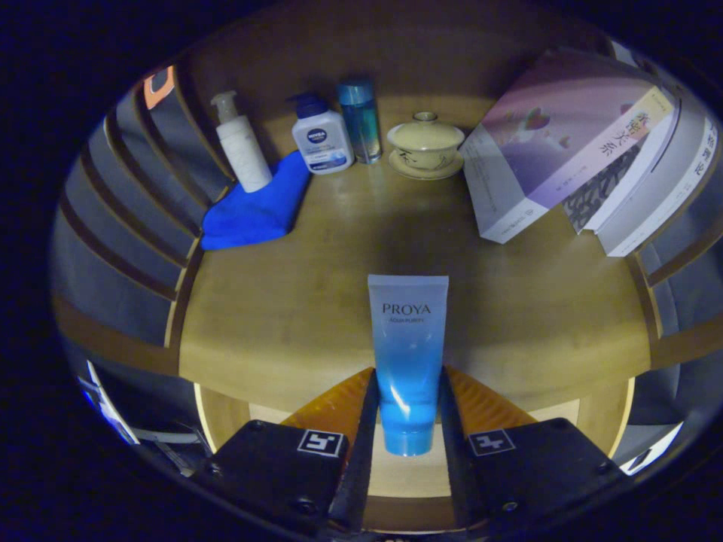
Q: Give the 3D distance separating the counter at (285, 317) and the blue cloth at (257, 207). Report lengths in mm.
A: 150
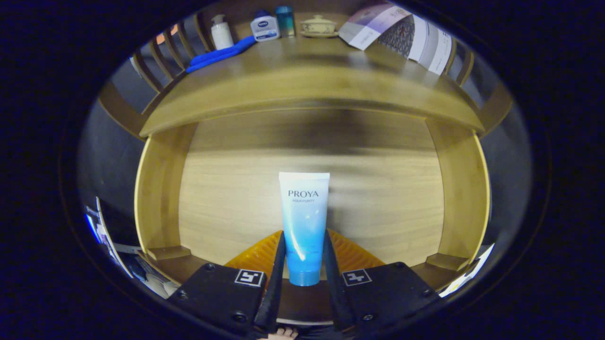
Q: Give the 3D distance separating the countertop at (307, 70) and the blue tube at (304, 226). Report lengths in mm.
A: 178
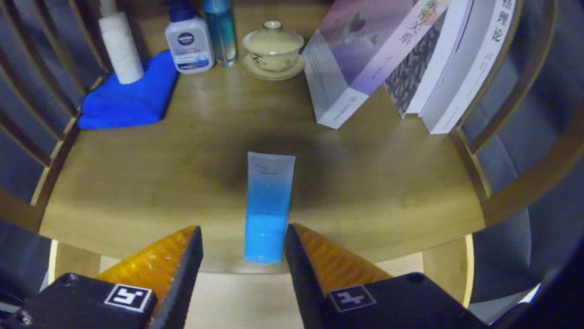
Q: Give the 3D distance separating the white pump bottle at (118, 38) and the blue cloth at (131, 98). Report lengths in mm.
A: 106
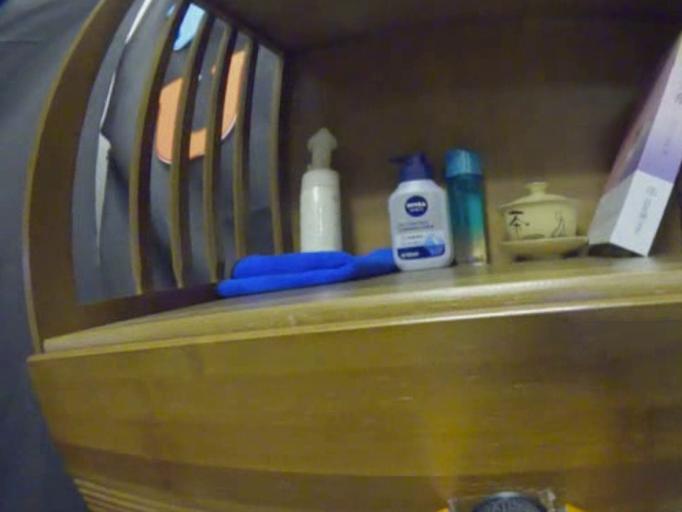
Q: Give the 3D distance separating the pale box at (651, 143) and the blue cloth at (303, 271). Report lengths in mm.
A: 295
